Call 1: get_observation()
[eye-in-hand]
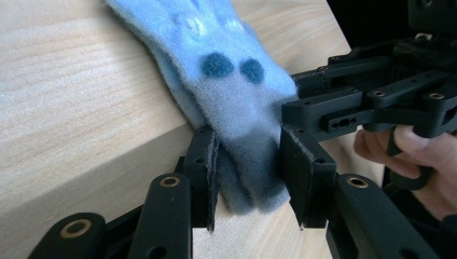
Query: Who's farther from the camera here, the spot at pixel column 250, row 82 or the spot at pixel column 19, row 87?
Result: the spot at pixel column 250, row 82
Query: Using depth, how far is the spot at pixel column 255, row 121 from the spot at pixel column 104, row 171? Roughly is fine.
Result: 7 cm
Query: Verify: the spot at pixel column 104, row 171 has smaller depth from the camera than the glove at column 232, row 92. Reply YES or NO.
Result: YES
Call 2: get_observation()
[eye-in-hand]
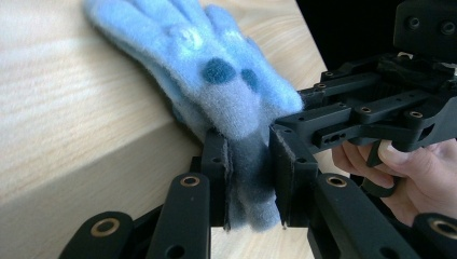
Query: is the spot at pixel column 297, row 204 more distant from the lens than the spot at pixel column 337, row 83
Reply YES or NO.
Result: NO
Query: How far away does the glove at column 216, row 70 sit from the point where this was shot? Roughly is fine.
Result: 9 cm
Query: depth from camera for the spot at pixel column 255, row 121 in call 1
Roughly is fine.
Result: 11 cm
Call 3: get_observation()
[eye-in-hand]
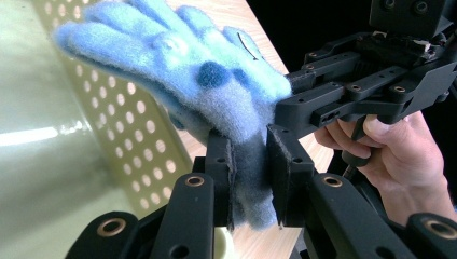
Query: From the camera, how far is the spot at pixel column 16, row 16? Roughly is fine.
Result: 19 cm
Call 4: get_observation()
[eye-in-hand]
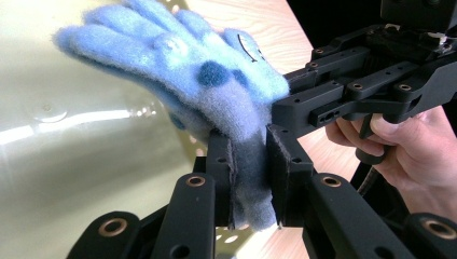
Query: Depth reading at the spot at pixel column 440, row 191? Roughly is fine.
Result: 20 cm
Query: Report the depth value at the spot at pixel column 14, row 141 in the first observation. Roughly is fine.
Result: 7 cm
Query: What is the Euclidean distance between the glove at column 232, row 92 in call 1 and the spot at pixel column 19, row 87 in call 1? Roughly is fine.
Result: 8 cm
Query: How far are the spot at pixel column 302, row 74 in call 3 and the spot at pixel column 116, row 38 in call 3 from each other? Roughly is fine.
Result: 11 cm
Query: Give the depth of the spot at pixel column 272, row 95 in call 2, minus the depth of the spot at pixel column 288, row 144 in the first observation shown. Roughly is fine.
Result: 2 cm
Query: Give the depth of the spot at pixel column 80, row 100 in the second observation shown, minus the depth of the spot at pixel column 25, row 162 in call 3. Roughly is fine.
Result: -7 cm
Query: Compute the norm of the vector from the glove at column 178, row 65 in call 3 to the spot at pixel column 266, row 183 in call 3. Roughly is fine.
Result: 6 cm
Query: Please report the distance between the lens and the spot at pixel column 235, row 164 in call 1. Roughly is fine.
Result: 11 cm
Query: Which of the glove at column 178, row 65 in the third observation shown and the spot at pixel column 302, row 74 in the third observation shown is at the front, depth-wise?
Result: the glove at column 178, row 65 in the third observation shown
